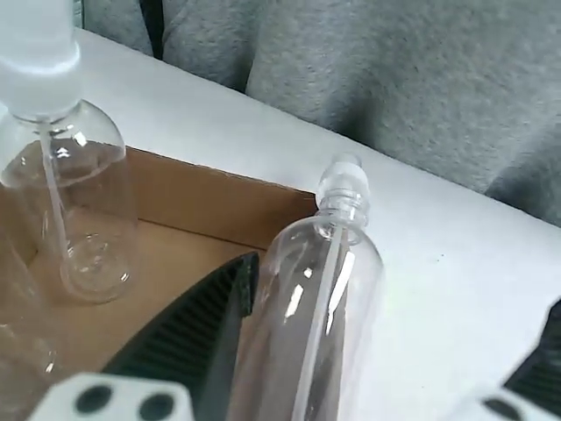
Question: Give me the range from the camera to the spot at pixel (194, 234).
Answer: 222 mm

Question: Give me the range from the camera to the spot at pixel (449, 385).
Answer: 204 mm

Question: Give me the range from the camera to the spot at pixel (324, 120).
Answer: 317 mm

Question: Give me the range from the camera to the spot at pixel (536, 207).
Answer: 298 mm

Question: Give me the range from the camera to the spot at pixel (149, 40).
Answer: 329 mm

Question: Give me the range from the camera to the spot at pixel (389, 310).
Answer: 226 mm

